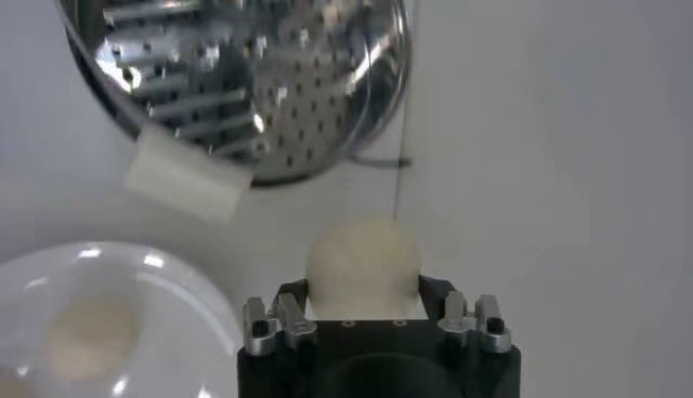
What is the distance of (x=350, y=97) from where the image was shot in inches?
15.34

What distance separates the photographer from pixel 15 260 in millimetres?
343

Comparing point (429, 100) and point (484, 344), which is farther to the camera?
point (429, 100)

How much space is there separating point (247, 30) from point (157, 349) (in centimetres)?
36.6

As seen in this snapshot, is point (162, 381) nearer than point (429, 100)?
Yes

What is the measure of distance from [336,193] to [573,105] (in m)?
0.62

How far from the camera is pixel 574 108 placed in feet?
2.61

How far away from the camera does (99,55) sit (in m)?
0.29

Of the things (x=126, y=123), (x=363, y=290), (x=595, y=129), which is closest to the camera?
(x=363, y=290)

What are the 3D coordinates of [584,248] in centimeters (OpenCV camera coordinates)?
(50.7, 9.2, 76.3)

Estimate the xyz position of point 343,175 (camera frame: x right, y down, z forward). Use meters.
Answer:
(-0.008, -0.047, 0.559)

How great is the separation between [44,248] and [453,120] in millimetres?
620

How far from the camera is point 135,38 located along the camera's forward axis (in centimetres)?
30.8

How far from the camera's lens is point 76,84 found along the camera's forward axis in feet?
1.34

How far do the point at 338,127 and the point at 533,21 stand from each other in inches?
25.37

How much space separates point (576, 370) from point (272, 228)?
68.3 centimetres

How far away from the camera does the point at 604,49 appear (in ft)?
2.78

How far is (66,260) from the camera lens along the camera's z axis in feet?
1.20

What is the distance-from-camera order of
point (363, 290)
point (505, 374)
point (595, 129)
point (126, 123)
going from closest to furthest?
point (505, 374) < point (363, 290) < point (126, 123) < point (595, 129)

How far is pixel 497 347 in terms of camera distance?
14.5 cm

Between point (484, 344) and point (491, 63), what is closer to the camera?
point (484, 344)

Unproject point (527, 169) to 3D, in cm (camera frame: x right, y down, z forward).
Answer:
(36.3, -7.4, 72.2)

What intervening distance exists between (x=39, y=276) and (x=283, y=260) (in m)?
0.26
